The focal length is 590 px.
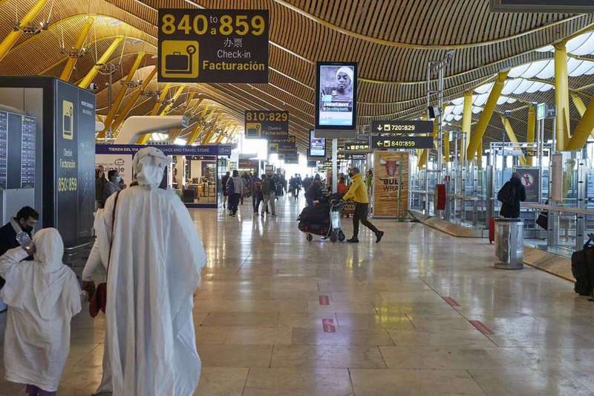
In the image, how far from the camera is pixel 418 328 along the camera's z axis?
5617mm

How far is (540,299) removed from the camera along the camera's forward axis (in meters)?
7.12

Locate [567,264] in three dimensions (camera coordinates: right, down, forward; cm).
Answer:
(410, 100, 900)

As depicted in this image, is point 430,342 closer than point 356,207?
Yes

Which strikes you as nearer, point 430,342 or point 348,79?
point 430,342

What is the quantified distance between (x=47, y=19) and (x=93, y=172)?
22766 mm

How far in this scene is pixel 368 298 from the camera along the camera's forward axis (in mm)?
7023

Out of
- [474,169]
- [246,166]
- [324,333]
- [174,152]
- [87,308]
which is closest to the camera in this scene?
[324,333]

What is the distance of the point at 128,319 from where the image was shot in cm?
338

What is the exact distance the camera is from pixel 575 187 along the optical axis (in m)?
10.7

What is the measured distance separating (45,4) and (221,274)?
74.1 ft

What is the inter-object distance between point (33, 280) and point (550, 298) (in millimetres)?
5933

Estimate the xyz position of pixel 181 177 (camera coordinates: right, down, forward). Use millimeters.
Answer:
(-5707, -991, 29391)

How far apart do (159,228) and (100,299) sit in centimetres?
58

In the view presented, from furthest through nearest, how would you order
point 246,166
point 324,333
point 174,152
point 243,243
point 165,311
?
1. point 246,166
2. point 174,152
3. point 243,243
4. point 324,333
5. point 165,311

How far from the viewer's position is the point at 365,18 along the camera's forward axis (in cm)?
1792

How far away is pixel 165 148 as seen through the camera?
25.7 m

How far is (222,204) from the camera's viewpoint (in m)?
30.8

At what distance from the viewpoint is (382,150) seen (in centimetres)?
2155

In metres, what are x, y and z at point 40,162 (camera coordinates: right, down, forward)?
(-2.74, -0.38, 6.34)

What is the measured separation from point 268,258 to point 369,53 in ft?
41.9

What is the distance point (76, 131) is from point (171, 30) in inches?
104

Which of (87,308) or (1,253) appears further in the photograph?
(87,308)
